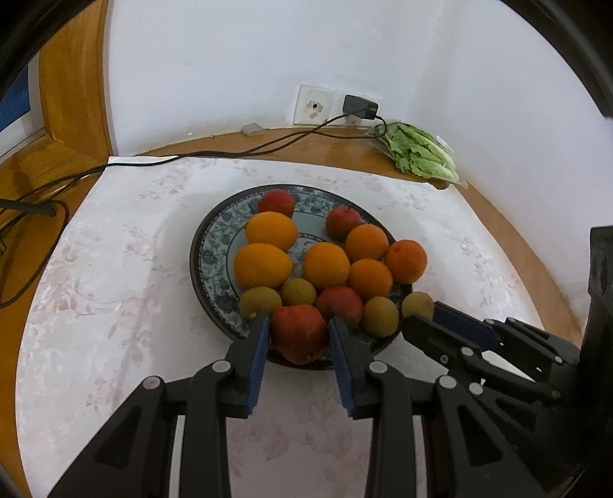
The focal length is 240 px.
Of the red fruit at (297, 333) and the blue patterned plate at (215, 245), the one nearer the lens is the red fruit.
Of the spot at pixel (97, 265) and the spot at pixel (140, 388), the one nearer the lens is the spot at pixel (140, 388).
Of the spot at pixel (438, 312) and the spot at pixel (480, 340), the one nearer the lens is the spot at pixel (480, 340).
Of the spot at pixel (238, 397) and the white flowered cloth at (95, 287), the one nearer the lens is the spot at pixel (238, 397).
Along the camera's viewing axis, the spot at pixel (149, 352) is 12 cm out.
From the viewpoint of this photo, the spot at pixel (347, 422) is 12 cm away.
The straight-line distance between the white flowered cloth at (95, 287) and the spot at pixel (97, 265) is 2 cm.
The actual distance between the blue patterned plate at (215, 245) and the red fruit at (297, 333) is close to 10 cm.
